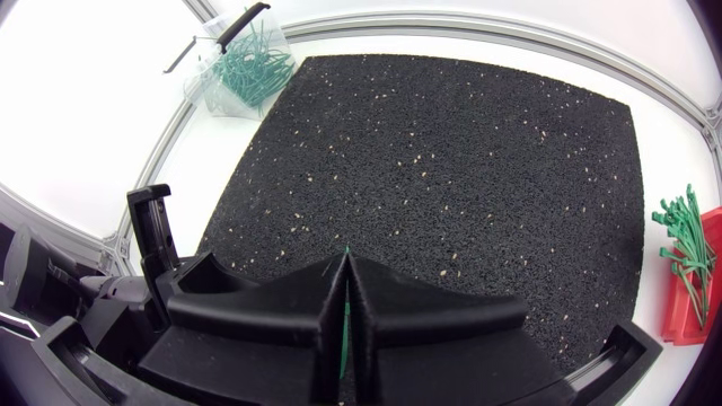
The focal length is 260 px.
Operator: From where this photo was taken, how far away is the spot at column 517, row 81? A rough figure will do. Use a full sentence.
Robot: From the lens, the spot at column 517, row 81 is about 11 inches away.
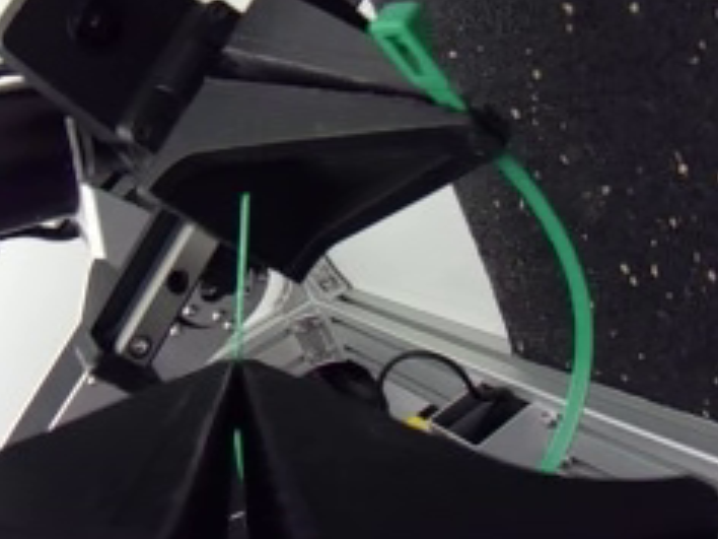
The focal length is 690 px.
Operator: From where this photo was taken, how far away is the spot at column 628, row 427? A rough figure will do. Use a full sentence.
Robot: From the lens, the spot at column 628, row 427 is about 16 inches away.
